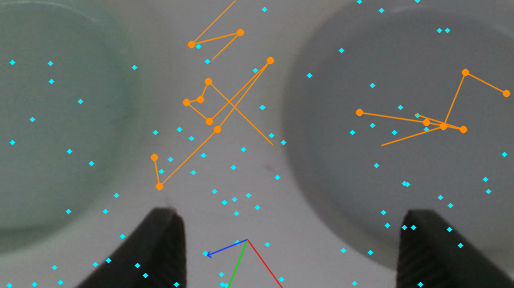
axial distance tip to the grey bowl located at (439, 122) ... 280mm
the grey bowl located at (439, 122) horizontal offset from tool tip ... right by 107mm
